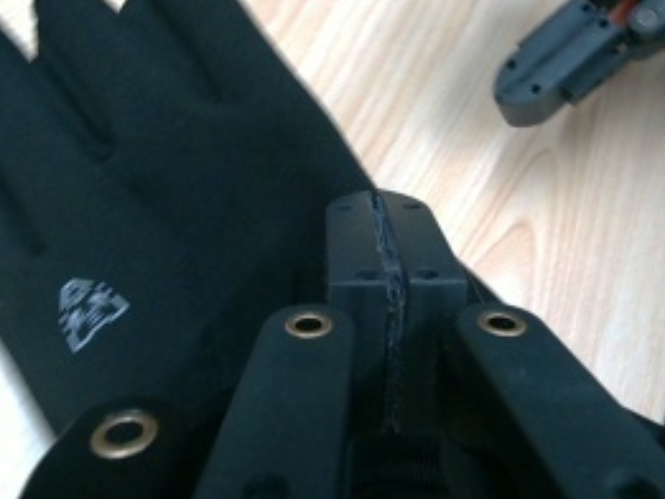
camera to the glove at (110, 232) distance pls 15.5 cm
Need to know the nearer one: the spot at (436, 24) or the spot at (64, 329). the spot at (64, 329)
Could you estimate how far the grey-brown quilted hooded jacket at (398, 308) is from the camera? not in frame
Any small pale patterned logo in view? yes
